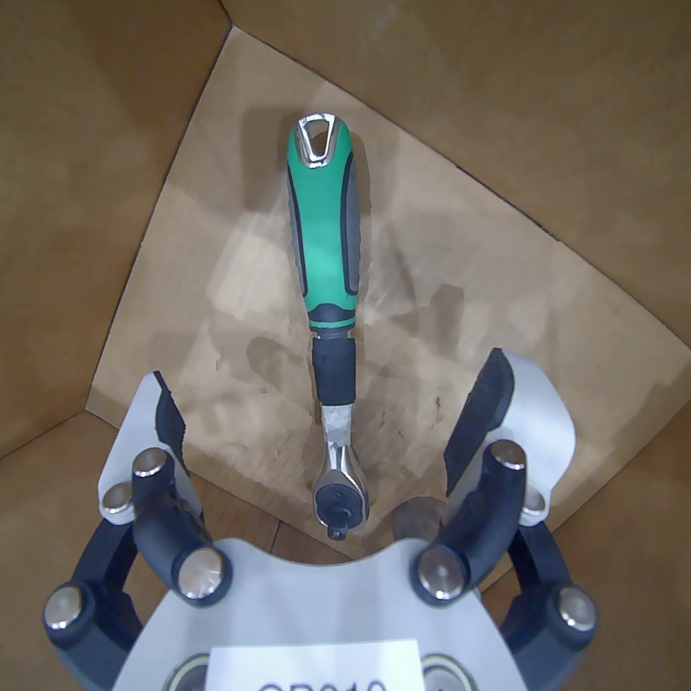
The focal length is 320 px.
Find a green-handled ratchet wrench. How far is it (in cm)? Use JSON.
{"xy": [320, 163], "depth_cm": 12.9}
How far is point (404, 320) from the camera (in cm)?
16.9
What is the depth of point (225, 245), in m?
0.164
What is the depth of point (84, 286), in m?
0.151
